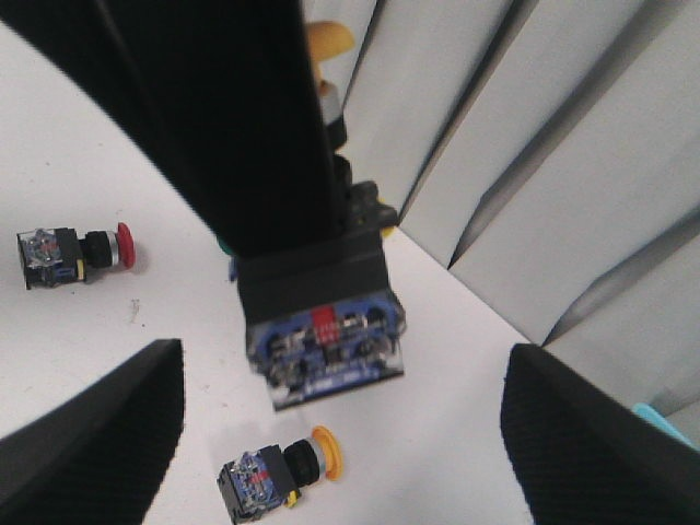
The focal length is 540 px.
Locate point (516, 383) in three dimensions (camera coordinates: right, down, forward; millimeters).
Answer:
(34, 27, 109)

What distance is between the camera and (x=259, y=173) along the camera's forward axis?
0.120m

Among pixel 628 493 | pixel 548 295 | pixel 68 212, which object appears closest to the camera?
pixel 628 493

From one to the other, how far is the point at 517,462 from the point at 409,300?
0.448m

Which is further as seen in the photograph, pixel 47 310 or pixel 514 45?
pixel 514 45

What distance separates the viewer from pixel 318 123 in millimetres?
114

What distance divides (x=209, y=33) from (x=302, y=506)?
358mm

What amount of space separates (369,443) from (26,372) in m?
0.252

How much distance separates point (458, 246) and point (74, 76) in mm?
527

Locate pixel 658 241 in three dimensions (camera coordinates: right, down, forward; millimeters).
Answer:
(265, -7, 460)

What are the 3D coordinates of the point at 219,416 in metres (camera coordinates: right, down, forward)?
(-0.093, 0.122, 0.396)

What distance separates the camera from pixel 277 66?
3.84 inches

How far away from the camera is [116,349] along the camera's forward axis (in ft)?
1.314

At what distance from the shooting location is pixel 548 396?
9.5 cm

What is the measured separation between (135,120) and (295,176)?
0.037 meters

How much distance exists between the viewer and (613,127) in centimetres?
42.1

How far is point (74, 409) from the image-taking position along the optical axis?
0.270 feet

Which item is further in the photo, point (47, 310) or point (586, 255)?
point (586, 255)

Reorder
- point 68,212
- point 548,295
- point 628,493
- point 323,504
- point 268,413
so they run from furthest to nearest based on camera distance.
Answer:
point 548,295
point 68,212
point 268,413
point 323,504
point 628,493

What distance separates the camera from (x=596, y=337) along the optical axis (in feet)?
1.719

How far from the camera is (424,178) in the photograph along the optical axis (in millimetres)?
572

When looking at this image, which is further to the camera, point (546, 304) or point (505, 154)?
point (546, 304)

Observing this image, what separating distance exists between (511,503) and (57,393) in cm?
35.4
